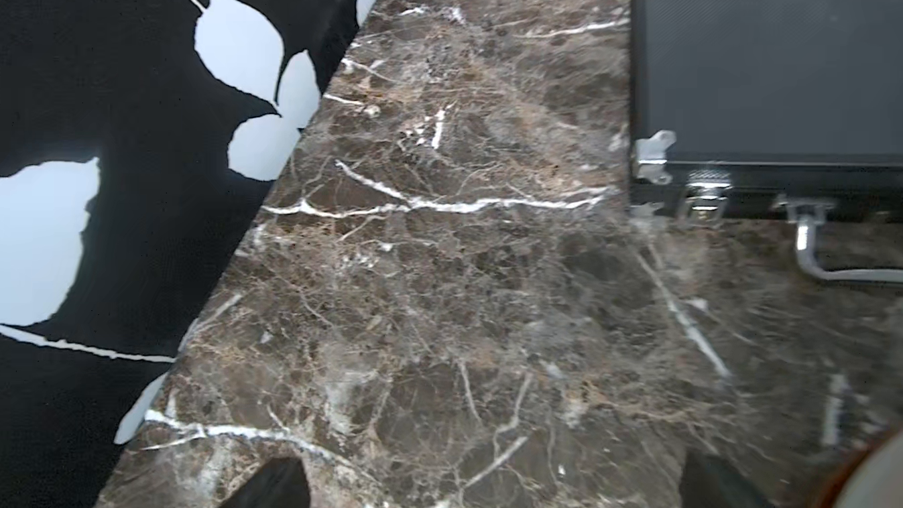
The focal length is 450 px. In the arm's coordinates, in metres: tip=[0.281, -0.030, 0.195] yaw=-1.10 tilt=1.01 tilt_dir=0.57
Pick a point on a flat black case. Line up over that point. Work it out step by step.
Flat black case: pixel (870, 40)
Going straight down, the gripper lands at: (546, 494)
Offset right in the picture ≈ 0.216 m
Offset up in the picture ≈ 0.221 m
Picture right, in the arm's axes = (cos(yaw), sin(yaw)) = (cos(-1.10), sin(-1.10)) = (0.454, -0.891)
Picture up, in the arm's axes = (-sin(yaw), cos(yaw)) = (0.891, 0.454)
Move = offset right · picture right + offset up · picture up = 0.216 · (0.454, -0.891) + 0.221 · (0.891, 0.454) = (0.295, -0.092) m
New position = tip + move = (0.281, -0.030) + (0.295, -0.092) = (0.576, -0.122) m
Distance to move = √(0.295² + (-0.092)²) = 0.309 m
Lined up to begin with (within 0.02 m)? 0.309 ≥ 0.02, so no
